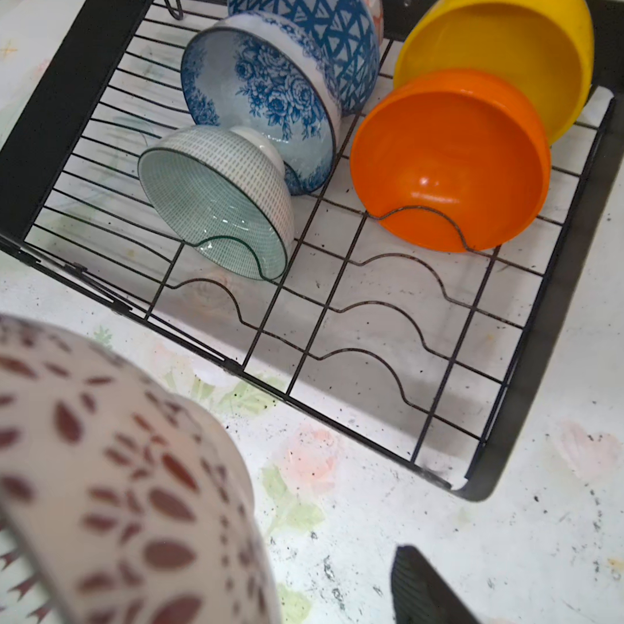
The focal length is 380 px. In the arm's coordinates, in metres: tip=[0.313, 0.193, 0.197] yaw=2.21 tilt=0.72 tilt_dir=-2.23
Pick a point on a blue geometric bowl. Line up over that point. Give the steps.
Blue geometric bowl: at (326, 8)
Spot straight below the gripper: (332, 484)
Error right in the picture ≈ 0.015 m
Error up in the picture ≈ 0.259 m
Picture right, in the arm's axes = (cos(yaw), sin(yaw)) = (cos(2.21), sin(2.21)) = (-0.597, 0.803)
Picture up, in the arm's axes = (-sin(yaw), cos(yaw)) = (-0.803, -0.597)
Move = error right · picture right + error up · picture up = 0.015 · (-0.597, 0.803) + 0.259 · (-0.803, -0.597) = (-0.217, -0.143) m
Goal = tip + move = (0.313, 0.193) + (-0.217, -0.143) = (0.096, 0.050) m
Distance to move = √((-0.217)² + (-0.143)²) = 0.260 m
Lined up before moving (within 0.02 m)? 0.260 ≥ 0.02, so no
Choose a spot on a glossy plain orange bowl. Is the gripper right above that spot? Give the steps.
Glossy plain orange bowl: at (452, 149)
Spot straight below the gripper: (332, 484)
Error right in the picture ≈ 0.087 m
Error up in the picture ≈ 0.194 m
Picture right, in the arm's axes = (cos(yaw), sin(yaw)) = (cos(2.21), sin(2.21)) = (-0.597, 0.803)
Picture up, in the arm's axes = (-sin(yaw), cos(yaw)) = (-0.803, -0.597)
Move = error right · picture right + error up · picture up = 0.087 · (-0.597, 0.803) + 0.194 · (-0.803, -0.597) = (-0.208, -0.046) m
Goal = tip + move = (0.313, 0.193) + (-0.208, -0.046) = (0.105, 0.147) m
Distance to move = √((-0.208)² + (-0.046)²) = 0.213 m
Lined up (within 0.02 m)? 0.213 ≥ 0.02, so no
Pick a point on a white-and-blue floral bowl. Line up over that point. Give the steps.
White-and-blue floral bowl: at (257, 70)
Spot straight below the gripper: (332, 484)
Error right in the picture ≈ -0.038 m
Error up in the picture ≈ 0.275 m
Picture right, in the arm's axes = (cos(yaw), sin(yaw)) = (cos(2.21), sin(2.21)) = (-0.597, 0.803)
Picture up, in the arm's axes = (-sin(yaw), cos(yaw)) = (-0.803, -0.597)
Move = error right · picture right + error up · picture up = -0.038 · (-0.597, 0.803) + 0.275 · (-0.803, -0.597) = (-0.198, -0.195) m
Goal = tip + move = (0.313, 0.193) + (-0.198, -0.195) = (0.115, -0.002) m
Distance to move = √((-0.198)² + (-0.195)²) = 0.278 m
Lined up before moving (within 0.02 m)? 0.278 ≥ 0.02, so no
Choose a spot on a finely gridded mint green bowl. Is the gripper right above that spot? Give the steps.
Finely gridded mint green bowl: at (226, 211)
Spot straight below the gripper: (332, 484)
Error right in the picture ≈ -0.069 m
Error up in the picture ≈ 0.187 m
Picture right, in the arm's axes = (cos(yaw), sin(yaw)) = (cos(2.21), sin(2.21)) = (-0.597, 0.803)
Picture up, in the arm's axes = (-sin(yaw), cos(yaw)) = (-0.803, -0.597)
Move = error right · picture right + error up · picture up = -0.069 · (-0.597, 0.803) + 0.187 · (-0.803, -0.597) = (-0.109, -0.167) m
Goal = tip + move = (0.313, 0.193) + (-0.109, -0.167) = (0.204, 0.026) m
Distance to move = √((-0.109)² + (-0.167)²) = 0.199 m
Lined up (within 0.02 m)? 0.199 ≥ 0.02, so no
